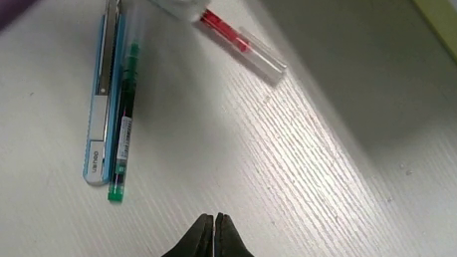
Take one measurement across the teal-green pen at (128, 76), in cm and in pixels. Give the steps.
Real size ≈ 14.5 cm
Opposite edges: (116, 201), (136, 6)
Size in the image = √((136 − 116)² + (201 − 6)²) = 196 px
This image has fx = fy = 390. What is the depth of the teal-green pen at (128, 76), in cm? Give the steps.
Depth = focal length × real size ÷ size in the image = 390 × 14.5 ÷ 196 = 28.9 cm
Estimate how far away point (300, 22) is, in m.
0.279
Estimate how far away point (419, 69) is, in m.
0.269
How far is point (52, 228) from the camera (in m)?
0.271
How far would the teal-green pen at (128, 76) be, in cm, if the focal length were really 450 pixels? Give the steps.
Depth = focal length × real size ÷ size in the image = 450 × 14.5 ÷ 196 = 33.3 cm
